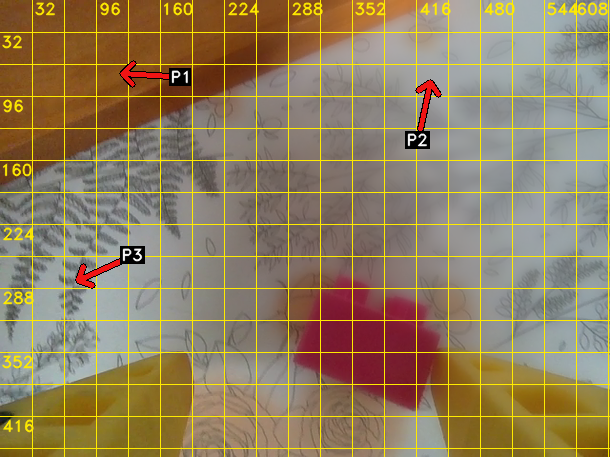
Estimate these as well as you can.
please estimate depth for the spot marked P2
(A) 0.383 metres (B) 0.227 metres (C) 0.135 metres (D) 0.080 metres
(C)
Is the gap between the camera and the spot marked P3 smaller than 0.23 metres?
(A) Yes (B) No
(A)
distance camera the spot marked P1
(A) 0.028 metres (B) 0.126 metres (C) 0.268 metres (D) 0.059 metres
(B)
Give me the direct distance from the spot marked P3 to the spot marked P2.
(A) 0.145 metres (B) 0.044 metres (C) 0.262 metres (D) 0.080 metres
(A)
